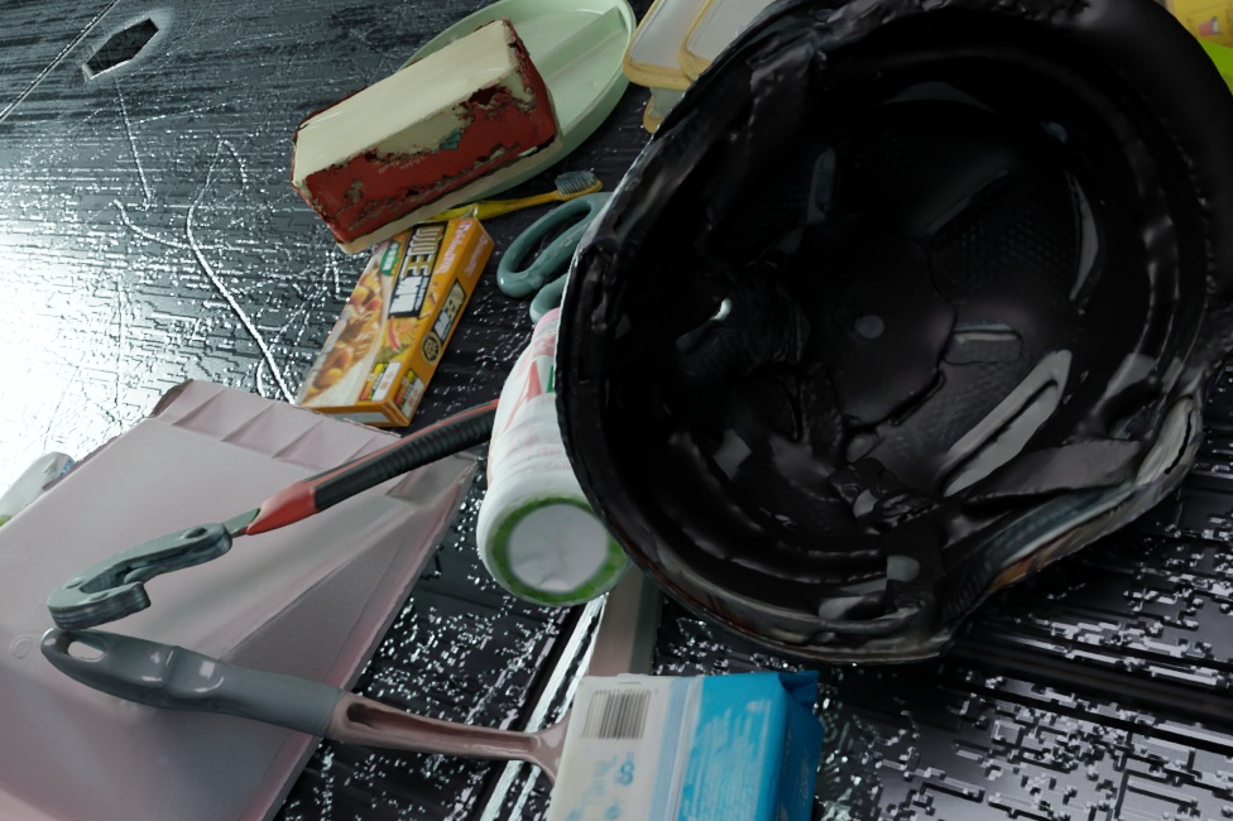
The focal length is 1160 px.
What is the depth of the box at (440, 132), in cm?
75.4
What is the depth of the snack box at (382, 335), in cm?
72.6
